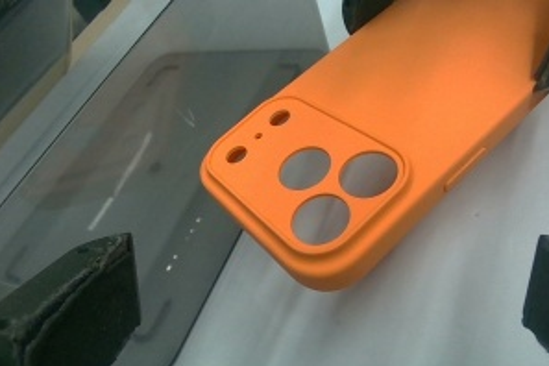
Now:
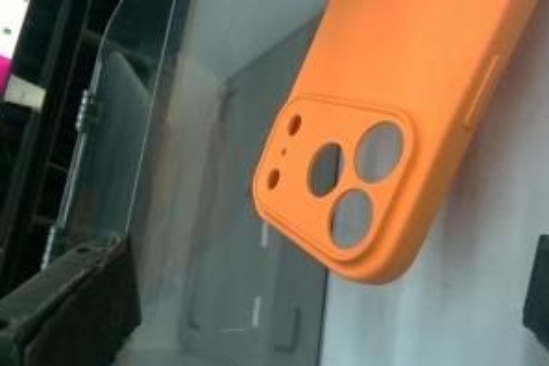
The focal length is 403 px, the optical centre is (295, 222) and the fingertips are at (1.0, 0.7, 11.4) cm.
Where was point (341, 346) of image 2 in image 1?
[208, 350]
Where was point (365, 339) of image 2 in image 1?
[237, 349]
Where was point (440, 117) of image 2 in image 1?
[432, 170]
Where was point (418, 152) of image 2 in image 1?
[409, 187]
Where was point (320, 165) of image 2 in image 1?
[298, 162]
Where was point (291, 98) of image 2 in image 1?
[282, 94]
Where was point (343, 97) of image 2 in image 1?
[343, 116]
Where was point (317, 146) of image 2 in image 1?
[301, 145]
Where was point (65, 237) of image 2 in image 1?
out of view
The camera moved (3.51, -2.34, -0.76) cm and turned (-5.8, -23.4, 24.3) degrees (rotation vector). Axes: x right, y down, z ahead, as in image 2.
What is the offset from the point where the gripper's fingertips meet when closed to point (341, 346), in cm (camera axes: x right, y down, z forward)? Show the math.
In image 1: (208, 350)
Lens distortion: small
With the camera's turn undone = (208, 350) rotated by (5.8, 23.4, -24.3) degrees = (422, 299)
Parallax in x = 422 − 341 = 81 px
Pixels from centre = 422 − 295 = 127 px
Depth = (focal length × move right − pixels from centre × move ahead) ÷ parallax = (403 × 3.51 − 127 × (-0.76)) ÷ 81 = (1414.53 − (-96.52)) ÷ 81 = 1511.05 ÷ 81 = 18.7 cm
Right of the camera = (x − centre x) × depth ÷ focal length = (341 − 295) × 18.7 ÷ 403 = 2.1 cm
Down from the camera = (y − centre y) × depth ÷ focal length = (346 − 222) × 18.7 ÷ 403 = 5.8 cm
From the fingertips = (right, down, depth) − fingertips = (2.1, 5.8, 18.7) − (1.0, 0.7, 11.4) = (1.1, 5.1, 7.3) cm
If I closed now, would that point be between the fingertips? no
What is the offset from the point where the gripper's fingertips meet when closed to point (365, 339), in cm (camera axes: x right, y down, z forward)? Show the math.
In image 1: (237, 349)
Lens distortion: small
With the camera's turn undone = (237, 349) rotated by (5.8, 23.4, -24.3) degrees = (450, 289)
Parallax in x = 450 − 365 = 85 px
Pixels from centre = 450 − 295 = 155 px
Depth = (focal length × move right − pixels from centre × move ahead) ÷ parallax = (403 × 3.51 − 155 × (-0.76)) ÷ 85 = (1414.53 − (-117.8)) ÷ 85 = 1532.33 ÷ 85 = 18.0 cm
Right of the camera = (x − centre x) × depth ÷ focal length = (365 − 295) × 18.0 ÷ 403 = 3.1 cm
Down from the camera = (y − centre y) × depth ÷ focal length = (339 − 222) × 18.0 ÷ 403 = 5.2 cm
From the fingertips = (right, down, depth) − fingertips = (3.1, 5.2, 18.0) − (1.0, 0.7, 11.4) = (2.1, 4.5, 6.6) cm
If I closed now, would that point be between the fingertips? no
